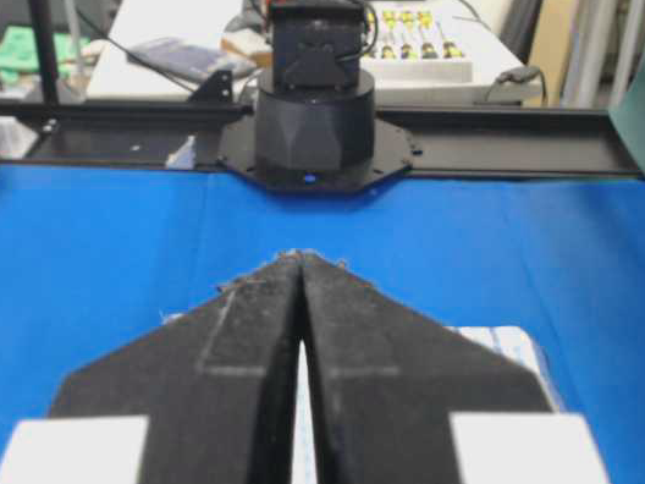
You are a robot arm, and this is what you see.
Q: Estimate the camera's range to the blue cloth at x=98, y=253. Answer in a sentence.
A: From the viewpoint of this photo, the blue cloth at x=98, y=253 is 26.0 inches away.
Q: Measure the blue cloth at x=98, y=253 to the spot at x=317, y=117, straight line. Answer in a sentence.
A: A straight line from the blue cloth at x=98, y=253 to the spot at x=317, y=117 would be 9.3 inches long.
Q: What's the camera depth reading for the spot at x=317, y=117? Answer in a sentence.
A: The spot at x=317, y=117 appears at a camera distance of 29.3 inches.
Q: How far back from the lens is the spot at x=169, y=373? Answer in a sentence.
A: The camera sees the spot at x=169, y=373 at a depth of 3.5 inches.
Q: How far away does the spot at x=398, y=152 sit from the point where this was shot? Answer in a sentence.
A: Measured from the camera, the spot at x=398, y=152 is 32.4 inches away.
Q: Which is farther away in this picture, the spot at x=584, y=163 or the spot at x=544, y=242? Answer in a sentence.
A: Out of the spot at x=584, y=163 and the spot at x=544, y=242, the one further from the camera is the spot at x=584, y=163.
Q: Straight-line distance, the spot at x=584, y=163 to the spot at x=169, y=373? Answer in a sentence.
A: The estimated distance from the spot at x=169, y=373 to the spot at x=584, y=163 is 32.1 inches.
